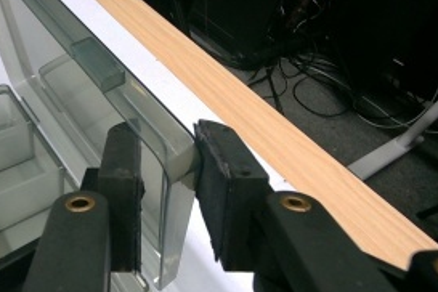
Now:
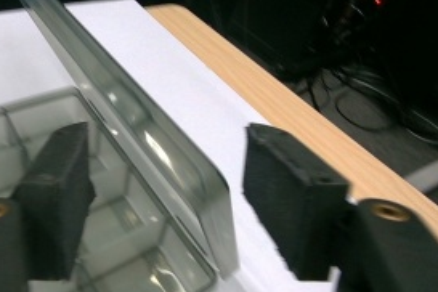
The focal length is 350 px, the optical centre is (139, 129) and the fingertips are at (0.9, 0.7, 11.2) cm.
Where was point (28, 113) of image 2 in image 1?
out of view
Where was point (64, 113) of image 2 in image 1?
out of view
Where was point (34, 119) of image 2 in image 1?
out of view
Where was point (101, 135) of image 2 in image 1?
[34, 136]
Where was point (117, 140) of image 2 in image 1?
[49, 141]
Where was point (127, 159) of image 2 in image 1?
[58, 161]
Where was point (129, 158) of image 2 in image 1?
[60, 160]
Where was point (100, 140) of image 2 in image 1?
[33, 141]
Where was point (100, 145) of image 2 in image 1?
[34, 146]
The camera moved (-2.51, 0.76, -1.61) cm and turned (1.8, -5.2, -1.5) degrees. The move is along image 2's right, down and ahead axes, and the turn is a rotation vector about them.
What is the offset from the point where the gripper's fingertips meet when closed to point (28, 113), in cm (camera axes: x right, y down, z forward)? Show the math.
Match in image 1: out of view, so can't triangulate
Estimated depth ≈ 28.8 cm
Right of the camera = (x - centre x) × depth / focal length = (28 - 139) × 28.8 / 350 = -9.1 cm
Down from the camera = (y - centre y) × depth / focal length = (113 - 129) × 28.8 / 350 = -1.3 cm
From the fingertips = (right, down, depth) - fingertips = (-9.1, -1.3, 28.8) - (0.9, 0.7, 11.2) = (-10.0, -2.0, 17.6) cm
Between the fingers? no
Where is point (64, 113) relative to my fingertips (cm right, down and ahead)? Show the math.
Match in image 1: out of view, so can't triangulate
Estimated depth ≈ 30.3 cm
Right of the camera = (x - centre x) × depth / focal length = (64 - 139) × 30.3 / 350 = -6.5 cm
Down from the camera = (y - centre y) × depth / focal length = (113 - 129) × 30.3 / 350 = -1.4 cm
From the fingertips = (right, down, depth) - fingertips = (-6.5, -1.4, 30.3) - (0.9, 0.7, 11.2) = (-7.4, -2.1, 19.1) cm
Between the fingers? no
